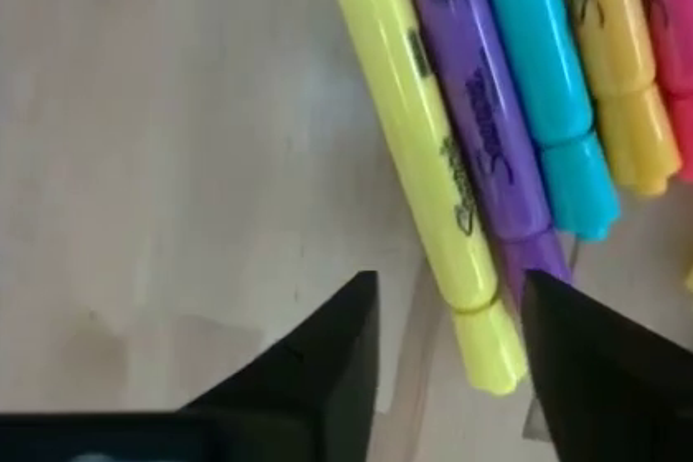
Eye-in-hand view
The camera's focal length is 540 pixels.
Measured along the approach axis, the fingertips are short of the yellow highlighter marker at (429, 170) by 3.7 centimeters.
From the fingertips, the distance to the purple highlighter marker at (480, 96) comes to 5.4 centimeters.
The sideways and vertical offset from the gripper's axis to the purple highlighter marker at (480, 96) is 0.8 centimeters to the right and 3.4 centimeters up.
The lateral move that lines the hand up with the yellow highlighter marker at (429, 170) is 0.5 centimeters to the left.
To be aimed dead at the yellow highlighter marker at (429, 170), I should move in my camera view up.
